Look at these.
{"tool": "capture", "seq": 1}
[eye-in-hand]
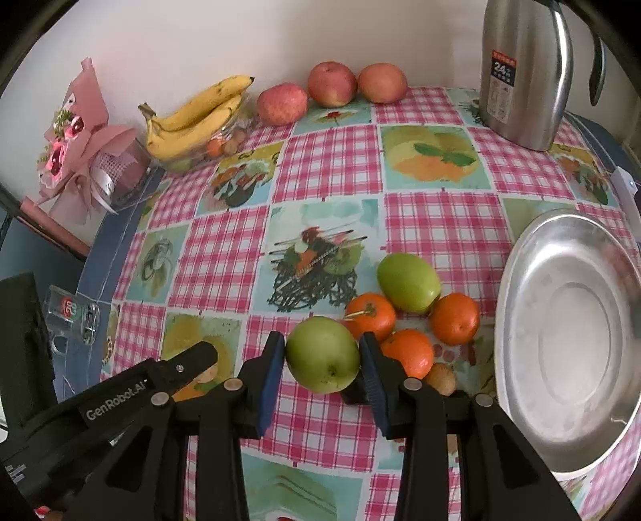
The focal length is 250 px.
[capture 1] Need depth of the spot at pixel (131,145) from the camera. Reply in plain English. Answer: I'd estimate 37.3 cm.
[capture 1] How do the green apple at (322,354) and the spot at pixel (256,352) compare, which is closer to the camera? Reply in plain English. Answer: Pretty sure it's the green apple at (322,354).
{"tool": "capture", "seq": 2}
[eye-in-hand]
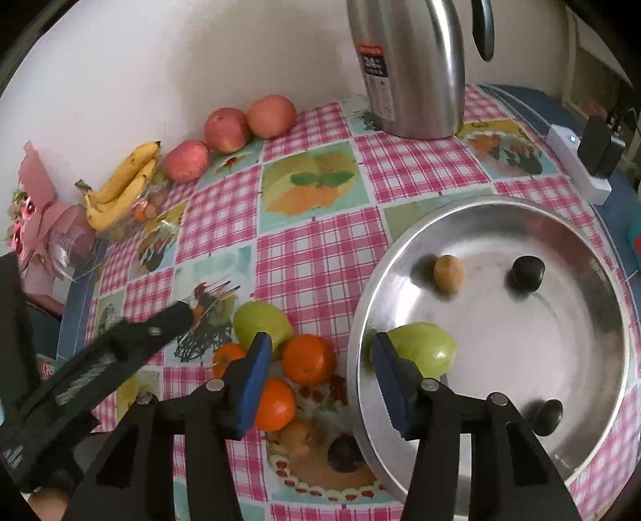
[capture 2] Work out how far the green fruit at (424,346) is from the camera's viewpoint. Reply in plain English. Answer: About 12.5 cm.
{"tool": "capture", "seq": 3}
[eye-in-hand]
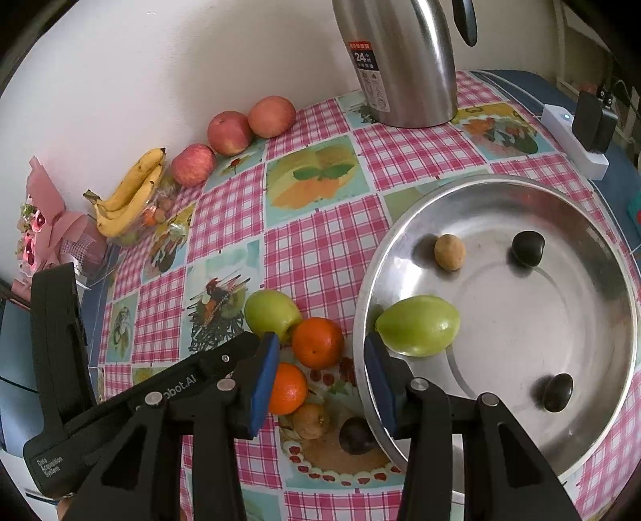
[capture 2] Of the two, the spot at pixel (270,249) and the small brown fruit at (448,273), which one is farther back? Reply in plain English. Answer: The spot at pixel (270,249) is farther.
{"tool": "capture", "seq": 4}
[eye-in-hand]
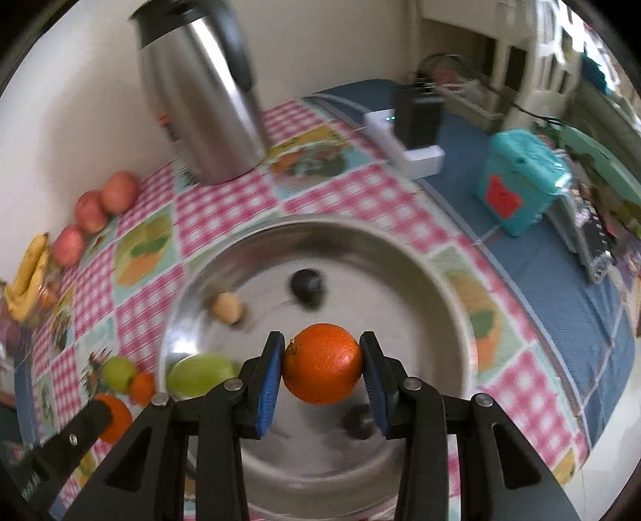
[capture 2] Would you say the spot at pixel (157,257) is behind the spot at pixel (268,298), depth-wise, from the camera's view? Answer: Yes.
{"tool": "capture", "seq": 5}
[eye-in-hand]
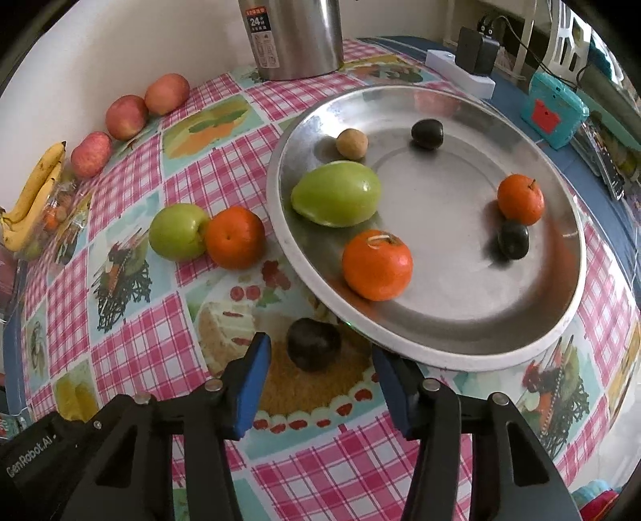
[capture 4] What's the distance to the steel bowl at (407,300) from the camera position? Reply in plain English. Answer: Roughly 18.0 cm from the viewpoint.
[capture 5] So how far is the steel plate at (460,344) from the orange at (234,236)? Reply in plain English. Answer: Looks like 13.0 cm.
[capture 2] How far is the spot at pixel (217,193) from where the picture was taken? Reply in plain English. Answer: I'd estimate 30.4 cm.
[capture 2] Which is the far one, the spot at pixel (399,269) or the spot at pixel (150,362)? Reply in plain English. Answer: That would be the spot at pixel (150,362).
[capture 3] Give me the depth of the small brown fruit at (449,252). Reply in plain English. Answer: It's 15.6 cm away.
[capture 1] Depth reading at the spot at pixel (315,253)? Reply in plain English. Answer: The camera is 22.8 cm from the spot at pixel (315,253).
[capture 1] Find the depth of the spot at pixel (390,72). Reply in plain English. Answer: 24.6 cm or so.
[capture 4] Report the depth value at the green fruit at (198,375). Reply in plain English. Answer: Around 15.1 cm.
